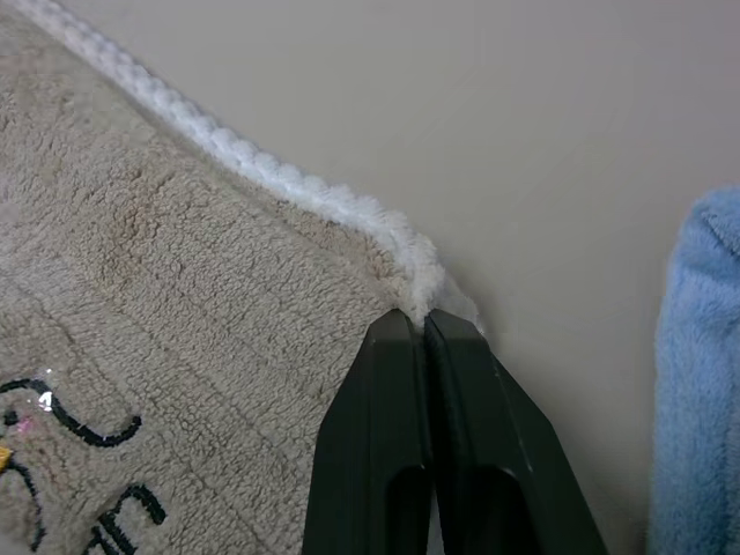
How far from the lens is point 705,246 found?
3.67 inches

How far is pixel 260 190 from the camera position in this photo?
114 millimetres

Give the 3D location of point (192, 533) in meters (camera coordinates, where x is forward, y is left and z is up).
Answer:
(0.085, 0.033, -0.049)

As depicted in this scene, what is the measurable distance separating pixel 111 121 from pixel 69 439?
3.33 inches

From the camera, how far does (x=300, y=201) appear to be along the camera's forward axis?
109 mm

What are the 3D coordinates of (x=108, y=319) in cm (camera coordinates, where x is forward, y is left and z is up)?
(10.5, 6.0, -1.0)

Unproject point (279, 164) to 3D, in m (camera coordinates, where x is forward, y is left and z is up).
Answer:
(0.116, 0.022, 0.028)

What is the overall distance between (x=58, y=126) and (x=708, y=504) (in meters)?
0.176

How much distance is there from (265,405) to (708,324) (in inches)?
3.56

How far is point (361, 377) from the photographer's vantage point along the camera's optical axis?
7.0cm

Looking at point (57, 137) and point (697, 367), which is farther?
point (57, 137)

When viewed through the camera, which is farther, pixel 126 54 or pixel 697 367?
pixel 126 54

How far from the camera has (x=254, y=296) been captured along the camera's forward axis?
10.2cm

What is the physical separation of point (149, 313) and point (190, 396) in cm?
2.3

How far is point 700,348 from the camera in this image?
0.294ft

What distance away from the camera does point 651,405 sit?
3.75 inches

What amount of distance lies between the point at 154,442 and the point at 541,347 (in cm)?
8.6

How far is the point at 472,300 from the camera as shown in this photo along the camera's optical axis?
0.111 m

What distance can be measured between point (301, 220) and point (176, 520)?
0.221 ft

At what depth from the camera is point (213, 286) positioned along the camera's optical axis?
10.4cm
